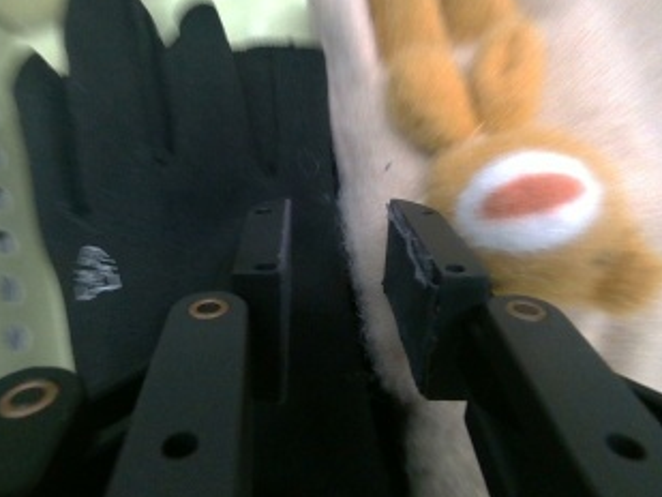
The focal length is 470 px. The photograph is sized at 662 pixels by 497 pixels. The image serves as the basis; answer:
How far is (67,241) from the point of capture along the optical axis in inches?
4.80

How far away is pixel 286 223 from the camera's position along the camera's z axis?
0.096m

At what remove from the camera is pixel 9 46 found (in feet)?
0.528

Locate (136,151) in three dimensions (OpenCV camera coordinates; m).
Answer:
(-0.052, -0.026, 0.120)

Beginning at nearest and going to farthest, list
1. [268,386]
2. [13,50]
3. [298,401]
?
[268,386] → [298,401] → [13,50]

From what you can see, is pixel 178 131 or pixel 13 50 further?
pixel 13 50

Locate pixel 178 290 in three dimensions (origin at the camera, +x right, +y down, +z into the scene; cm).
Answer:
(-3.8, 1.0, 11.5)

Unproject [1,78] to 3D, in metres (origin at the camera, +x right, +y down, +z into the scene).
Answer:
(-0.114, -0.059, 0.155)

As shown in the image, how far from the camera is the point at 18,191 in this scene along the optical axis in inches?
5.92

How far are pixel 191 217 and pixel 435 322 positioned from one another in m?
0.068

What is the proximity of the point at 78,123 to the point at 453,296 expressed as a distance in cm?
11.2

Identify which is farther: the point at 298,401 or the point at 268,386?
the point at 298,401

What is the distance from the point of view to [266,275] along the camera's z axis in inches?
3.12

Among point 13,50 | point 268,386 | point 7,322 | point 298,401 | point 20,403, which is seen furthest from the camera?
point 13,50

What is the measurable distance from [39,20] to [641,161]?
0.193 meters

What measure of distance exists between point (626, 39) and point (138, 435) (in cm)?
13.1

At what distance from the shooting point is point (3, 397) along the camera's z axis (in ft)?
0.191

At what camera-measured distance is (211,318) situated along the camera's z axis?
74mm

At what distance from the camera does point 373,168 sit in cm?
12.0

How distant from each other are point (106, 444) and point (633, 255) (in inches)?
4.24

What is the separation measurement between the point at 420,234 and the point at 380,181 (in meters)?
0.028

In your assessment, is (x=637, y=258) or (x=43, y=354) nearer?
(x=637, y=258)

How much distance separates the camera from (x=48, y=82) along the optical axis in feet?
0.442
